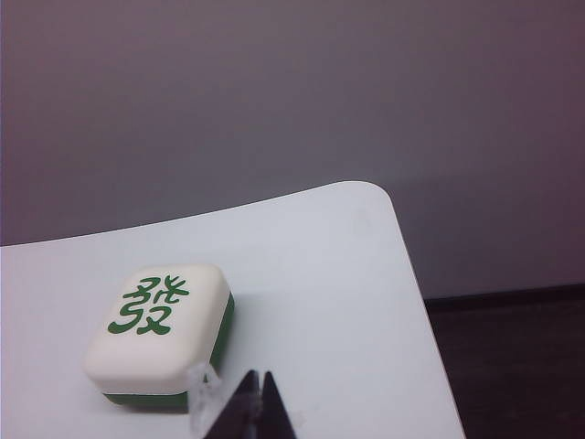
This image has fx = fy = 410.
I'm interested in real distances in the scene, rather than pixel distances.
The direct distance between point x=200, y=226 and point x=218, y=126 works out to 0.35 m.
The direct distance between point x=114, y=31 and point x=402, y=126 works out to 0.51 m.
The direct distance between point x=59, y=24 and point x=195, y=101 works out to 0.23 m.
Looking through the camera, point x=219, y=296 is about 0.32 m away.
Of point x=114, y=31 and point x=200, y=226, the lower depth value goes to point x=200, y=226.
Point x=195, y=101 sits 0.74 m from the camera.
